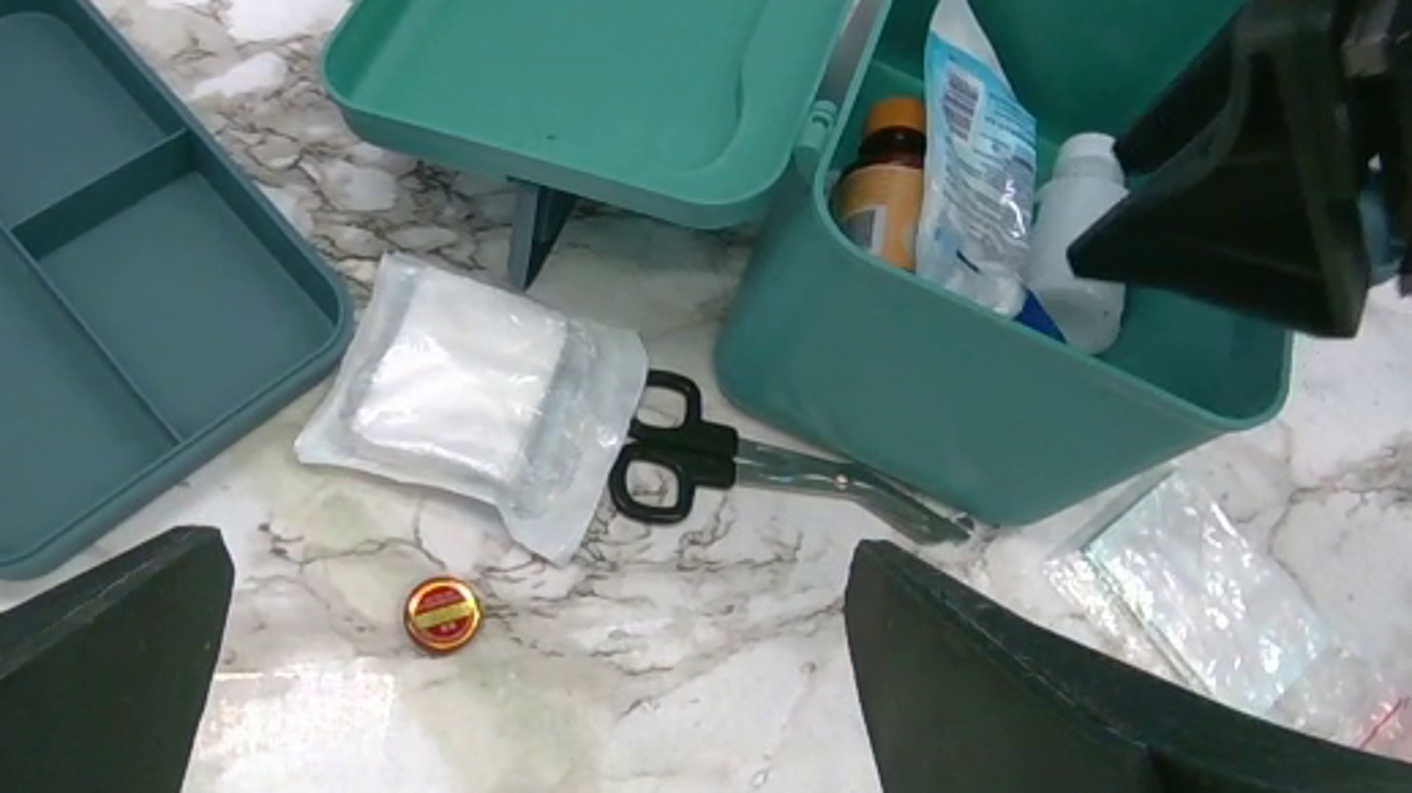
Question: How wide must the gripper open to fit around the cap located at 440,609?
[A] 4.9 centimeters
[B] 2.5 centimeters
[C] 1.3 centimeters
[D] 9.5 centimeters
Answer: [B]

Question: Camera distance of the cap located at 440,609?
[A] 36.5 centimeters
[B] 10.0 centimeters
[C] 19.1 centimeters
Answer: [A]

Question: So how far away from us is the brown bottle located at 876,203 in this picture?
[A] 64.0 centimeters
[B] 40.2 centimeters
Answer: [B]

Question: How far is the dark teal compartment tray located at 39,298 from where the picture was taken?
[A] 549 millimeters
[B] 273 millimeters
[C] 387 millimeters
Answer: [C]

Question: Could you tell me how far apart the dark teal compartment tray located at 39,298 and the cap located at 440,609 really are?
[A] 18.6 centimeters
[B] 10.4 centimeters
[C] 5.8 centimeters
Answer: [A]

